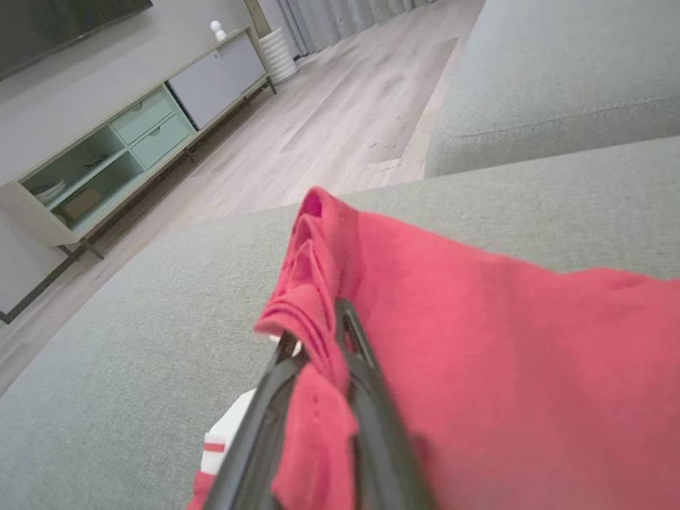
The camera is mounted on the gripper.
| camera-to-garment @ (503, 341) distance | 0.11 meters |
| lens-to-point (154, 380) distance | 0.25 meters |
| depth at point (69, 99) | 1.86 meters |
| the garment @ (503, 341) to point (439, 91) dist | 1.57 meters |
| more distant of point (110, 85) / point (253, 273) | point (110, 85) |
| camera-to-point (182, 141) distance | 2.10 meters |
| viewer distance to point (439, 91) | 1.48 meters |
